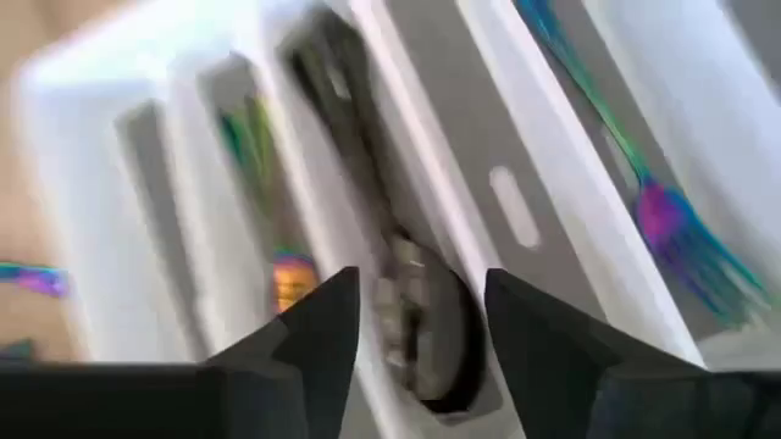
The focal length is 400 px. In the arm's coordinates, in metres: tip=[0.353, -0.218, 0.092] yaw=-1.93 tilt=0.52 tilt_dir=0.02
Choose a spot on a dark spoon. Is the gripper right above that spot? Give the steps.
Dark spoon: at (415, 323)
Spot straight below the gripper: (445, 276)
Offset right in the picture: about -0.013 m
Offset up in the picture: about -0.021 m
Picture right, in the arm's axes = (cos(yaw), sin(yaw)) = (cos(-1.93), sin(-1.93)) = (-0.352, -0.936)
Picture up, in the arm's axes = (-sin(yaw), cos(yaw)) = (0.936, -0.352)
Move = offset right * picture right + offset up * picture up = -0.013 * (-0.352, -0.936) + (-0.021) * (0.936, -0.352) = (-0.015, 0.020) m
Target = tip + move = (0.353, -0.218) + (-0.015, 0.020) = (0.338, -0.198) m
Length of the move = sqrt((-0.015)^2 + 0.020^2) = 0.025 m
Lined up (within 0.02 m)? 0.025 >= 0.02, so no
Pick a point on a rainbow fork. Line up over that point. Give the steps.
Rainbow fork: at (665, 214)
Spot straight below the gripper: (445, 276)
Offset right in the picture: about 0.096 m
Offset up in the picture: about 0.028 m
Picture right, in the arm's axes = (cos(yaw), sin(yaw)) = (cos(-1.93), sin(-1.93)) = (-0.352, -0.936)
Picture up, in the arm's axes = (-sin(yaw), cos(yaw)) = (0.936, -0.352)
Move = offset right * picture right + offset up * picture up = 0.096 * (-0.352, -0.936) + 0.028 * (0.936, -0.352) = (-0.008, -0.100) m
Target = tip + move = (0.353, -0.218) + (-0.008, -0.100) = (0.345, -0.318) m
Length of the move = sqrt((-0.008)^2 + (-0.100)^2) = 0.100 m
Lined up before the move (within 0.02 m)? 0.100 >= 0.02, so no
